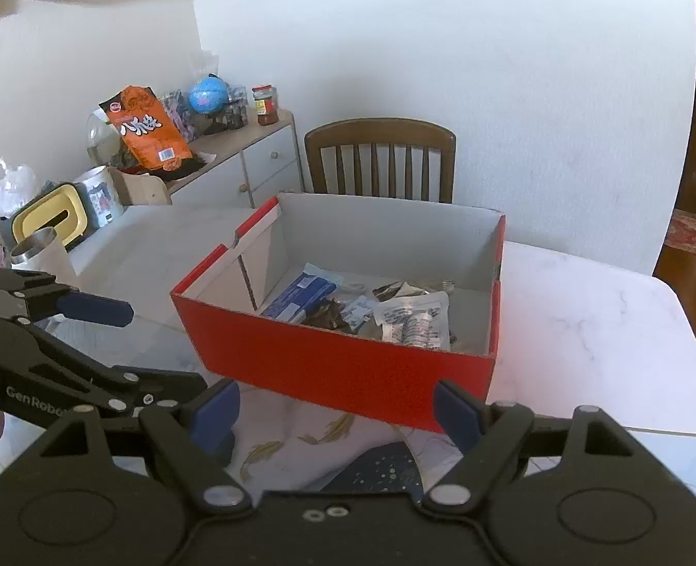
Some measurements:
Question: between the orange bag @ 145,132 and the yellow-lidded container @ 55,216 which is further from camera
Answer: The orange bag

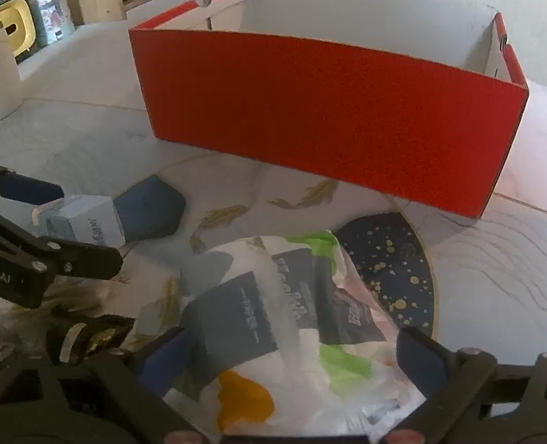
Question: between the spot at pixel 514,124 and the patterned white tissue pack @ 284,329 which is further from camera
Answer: The spot at pixel 514,124

